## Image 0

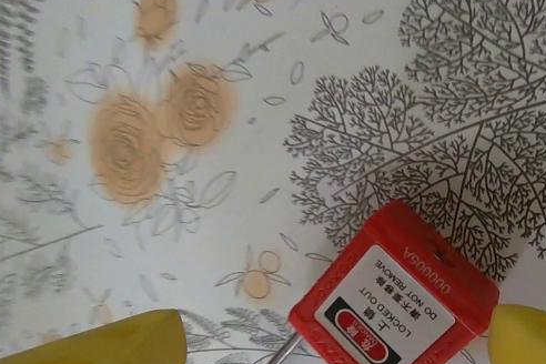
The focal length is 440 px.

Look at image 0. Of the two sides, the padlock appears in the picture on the right.
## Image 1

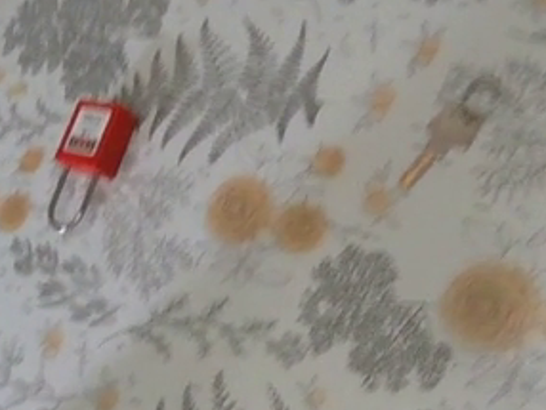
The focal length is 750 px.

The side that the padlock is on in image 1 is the left.
